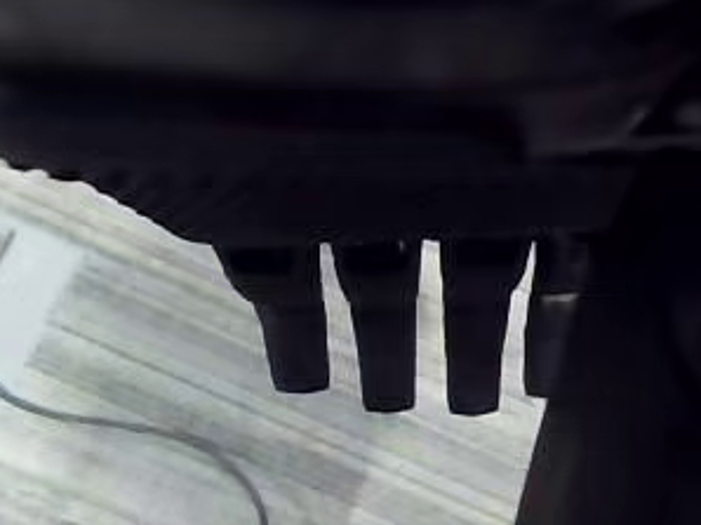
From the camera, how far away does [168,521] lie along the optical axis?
1.859 ft

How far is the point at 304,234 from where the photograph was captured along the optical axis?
0.091m

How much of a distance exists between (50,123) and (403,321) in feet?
0.327

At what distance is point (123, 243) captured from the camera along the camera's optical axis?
651 millimetres

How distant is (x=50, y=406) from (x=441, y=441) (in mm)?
313

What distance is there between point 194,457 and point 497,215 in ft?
1.808

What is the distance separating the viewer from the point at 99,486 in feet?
1.897

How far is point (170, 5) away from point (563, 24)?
26 mm

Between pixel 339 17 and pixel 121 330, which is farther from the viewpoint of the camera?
pixel 121 330

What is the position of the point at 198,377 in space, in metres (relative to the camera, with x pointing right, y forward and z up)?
(-0.124, 0.610, -0.097)

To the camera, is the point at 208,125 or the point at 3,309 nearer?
the point at 208,125

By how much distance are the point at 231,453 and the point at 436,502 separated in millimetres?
173

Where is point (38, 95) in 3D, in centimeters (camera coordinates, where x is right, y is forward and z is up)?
(-2.3, 6.4, 1.2)

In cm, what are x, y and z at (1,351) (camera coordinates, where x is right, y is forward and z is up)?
(-27.4, 62.1, -7.6)

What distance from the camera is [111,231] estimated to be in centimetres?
65.5

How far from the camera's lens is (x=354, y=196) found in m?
0.079

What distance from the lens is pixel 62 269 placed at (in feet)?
2.114

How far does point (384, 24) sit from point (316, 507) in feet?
1.839

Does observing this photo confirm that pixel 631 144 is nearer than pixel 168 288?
Yes

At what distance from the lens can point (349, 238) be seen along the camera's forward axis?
90mm

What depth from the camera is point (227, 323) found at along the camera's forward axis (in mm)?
625
